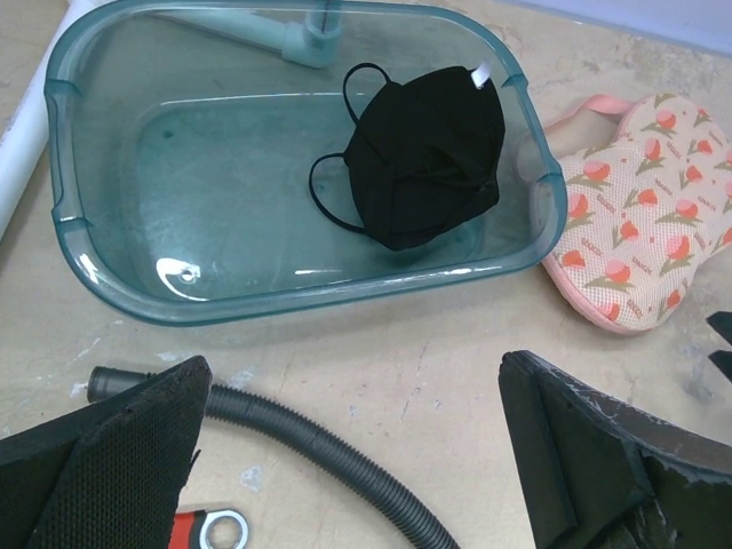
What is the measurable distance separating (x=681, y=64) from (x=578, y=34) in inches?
6.11

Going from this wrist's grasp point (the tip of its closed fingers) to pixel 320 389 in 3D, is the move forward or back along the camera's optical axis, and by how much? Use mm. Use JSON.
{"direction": "forward", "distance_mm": 230}

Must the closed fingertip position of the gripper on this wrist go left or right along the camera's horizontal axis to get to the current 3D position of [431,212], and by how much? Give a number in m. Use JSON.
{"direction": "right", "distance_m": 0.054}

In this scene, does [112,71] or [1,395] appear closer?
[1,395]

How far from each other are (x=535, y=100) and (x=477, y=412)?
0.349 metres

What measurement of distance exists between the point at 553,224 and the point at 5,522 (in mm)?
375

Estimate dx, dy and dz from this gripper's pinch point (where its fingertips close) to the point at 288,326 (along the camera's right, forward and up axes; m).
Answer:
(-0.059, 0.242, -0.015)

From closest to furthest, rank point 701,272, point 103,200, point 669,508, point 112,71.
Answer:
1. point 669,508
2. point 103,200
3. point 112,71
4. point 701,272

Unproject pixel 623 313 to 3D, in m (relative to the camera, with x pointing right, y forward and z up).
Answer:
(0.221, 0.409, -0.034)

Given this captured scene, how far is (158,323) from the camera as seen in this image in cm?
29.1

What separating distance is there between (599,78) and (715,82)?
0.622ft

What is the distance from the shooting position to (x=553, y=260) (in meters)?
0.416

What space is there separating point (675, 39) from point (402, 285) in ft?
1.965

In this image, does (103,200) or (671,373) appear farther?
(671,373)

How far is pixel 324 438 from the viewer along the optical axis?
1.129 feet

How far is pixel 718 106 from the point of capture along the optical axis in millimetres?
611

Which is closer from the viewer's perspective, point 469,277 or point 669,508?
point 669,508

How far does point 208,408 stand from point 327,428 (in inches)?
3.45

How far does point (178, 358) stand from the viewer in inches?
14.33

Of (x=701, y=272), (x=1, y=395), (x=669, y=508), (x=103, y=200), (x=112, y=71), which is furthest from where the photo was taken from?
(x=701, y=272)

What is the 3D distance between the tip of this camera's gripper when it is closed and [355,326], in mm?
254

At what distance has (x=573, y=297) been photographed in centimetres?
41.1

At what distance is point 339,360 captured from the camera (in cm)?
39.0

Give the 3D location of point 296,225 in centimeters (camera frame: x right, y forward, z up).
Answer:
(-5.8, 41.9, 4.1)

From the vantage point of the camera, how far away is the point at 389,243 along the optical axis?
37.8cm

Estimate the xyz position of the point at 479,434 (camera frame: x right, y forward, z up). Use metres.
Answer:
(0.093, 0.394, -0.130)

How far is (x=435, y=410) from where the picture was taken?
393mm
